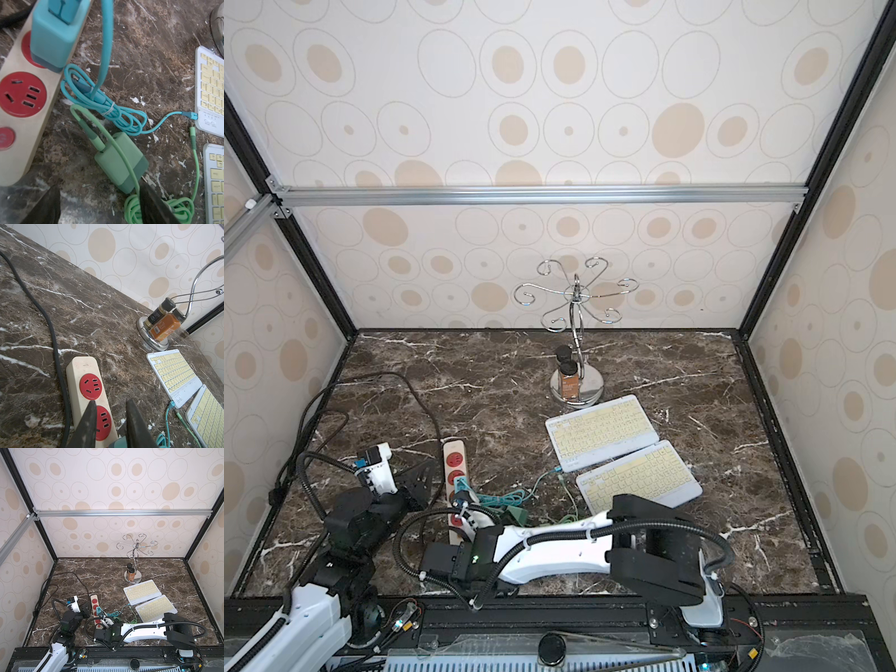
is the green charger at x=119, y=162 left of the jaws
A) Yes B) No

B) No

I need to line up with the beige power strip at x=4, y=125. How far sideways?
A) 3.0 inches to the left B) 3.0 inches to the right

A) 3.0 inches to the left

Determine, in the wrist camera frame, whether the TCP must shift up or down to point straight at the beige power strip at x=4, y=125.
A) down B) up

B) up

